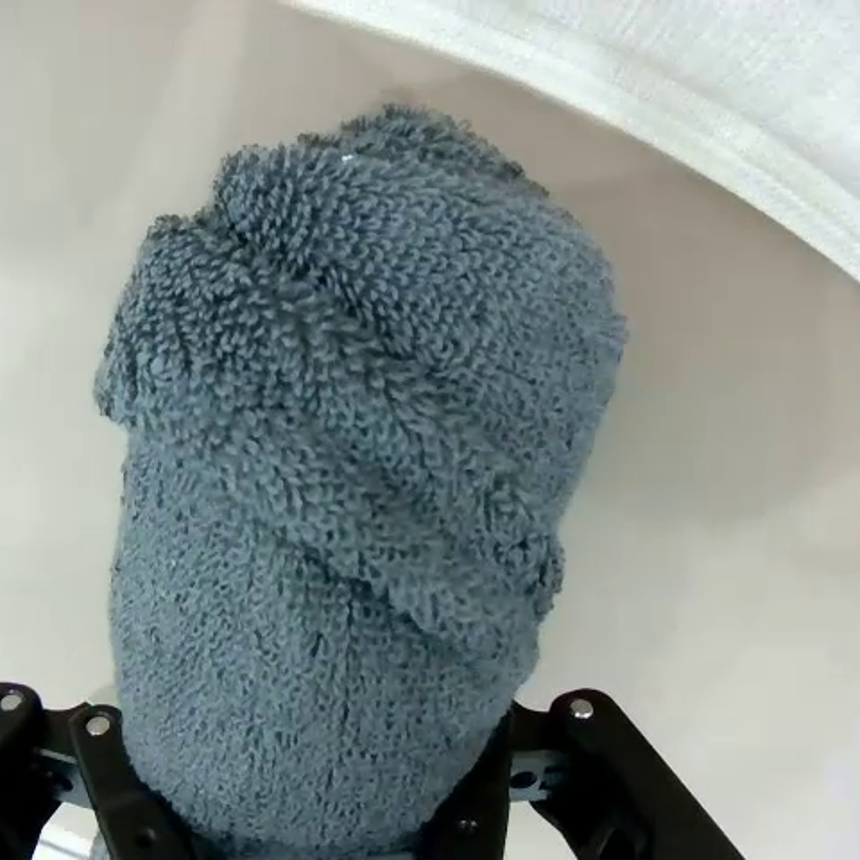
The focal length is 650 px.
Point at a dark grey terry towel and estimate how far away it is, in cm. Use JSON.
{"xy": [359, 371], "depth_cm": 7.3}
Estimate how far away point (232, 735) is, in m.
0.08
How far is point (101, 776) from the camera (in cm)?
8.2
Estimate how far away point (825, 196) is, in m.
0.13
